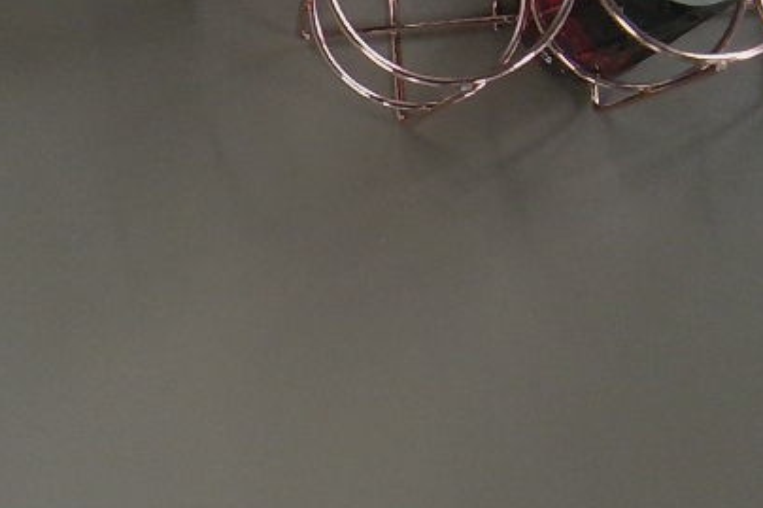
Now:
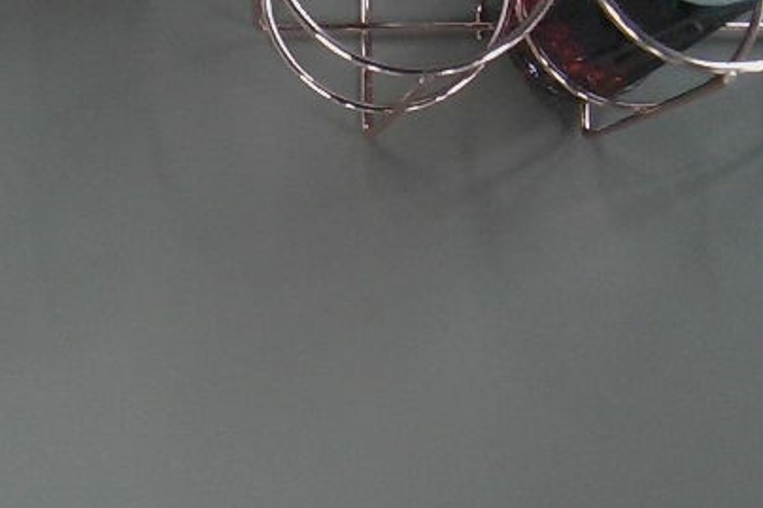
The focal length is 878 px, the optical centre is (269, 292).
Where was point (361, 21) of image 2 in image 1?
[391, 24]
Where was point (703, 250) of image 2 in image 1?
[705, 203]
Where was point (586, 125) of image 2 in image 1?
[596, 101]
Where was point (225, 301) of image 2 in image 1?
[289, 280]
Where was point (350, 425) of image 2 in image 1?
[405, 381]
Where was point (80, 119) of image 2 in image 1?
[149, 130]
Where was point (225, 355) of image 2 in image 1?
[292, 328]
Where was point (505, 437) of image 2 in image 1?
[541, 380]
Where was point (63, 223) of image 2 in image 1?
[141, 223]
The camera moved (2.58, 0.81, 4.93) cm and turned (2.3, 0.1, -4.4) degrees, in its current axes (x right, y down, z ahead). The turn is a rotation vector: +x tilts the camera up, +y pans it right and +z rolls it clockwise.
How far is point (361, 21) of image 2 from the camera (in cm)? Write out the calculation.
Match in image 1: (391, 24)
Lens distortion: small
With the camera's turn undone = (391, 24) rotated by (-2.3, -0.1, 4.4) degrees = (407, 72)
Disparity in y = 72 − 21 = 51 px
Pixels from centre = 72 − 292 = -220 px
Depth = (focal length × move down − pixels from centre × move ahead) / disparity = (878 × 0.81 − (-220) × 4.93) / 51 = (711.18 − (-1084.6)) / 51 = 1795.78 / 51 = 35.2 cm
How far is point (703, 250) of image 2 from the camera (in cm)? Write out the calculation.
Match in image 1: (705, 203)
Lens distortion: small
With the camera's turn undone = (705, 203) rotated by (-2.3, -0.1, 4.4) degrees = (706, 272)
Disparity in y = 272 − 250 = 22 px
Pixels from centre = 272 − 292 = -20 px
Depth = (focal length × move down − pixels from centre × move ahead) / disparity = (878 × 0.81 − (-20) × 4.93) / 22 = (711.18 − (-98.6)) / 22 = 809.78 / 22 = 36.8 cm
